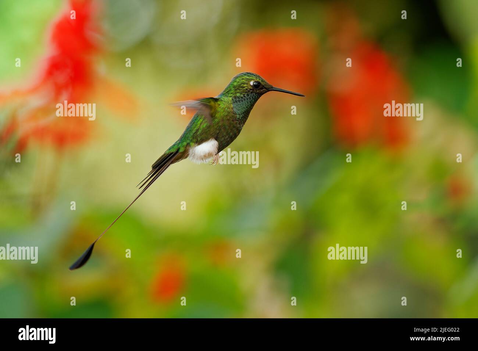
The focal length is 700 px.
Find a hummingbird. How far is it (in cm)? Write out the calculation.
Position in the image: (205, 133)
Endpoints: (71, 265), (262, 78)
Size in pixels = sqrt((262 - 71)^2 + (265 - 78)^2) = 267 px
Real size ≈ 9.9 cm
Distance from the camera = focal length * real size / size in pixels = 700 * 9.9 / 267 = 26.0 cm
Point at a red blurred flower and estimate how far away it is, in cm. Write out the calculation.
Position in the image: (361, 87)
Endpoints: (339, 6), (378, 143)
Size in pixels = sqrt((378 - 339)^2 + (143 - 6)^2) = 142 px
Real size ≈ 8.4 cm
Distance from the camera = focal length * real size / size in pixels = 700 * 8.4 / 142 = 41.4 cm
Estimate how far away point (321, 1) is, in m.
0.47
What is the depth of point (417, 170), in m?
0.40
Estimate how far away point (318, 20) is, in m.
0.46
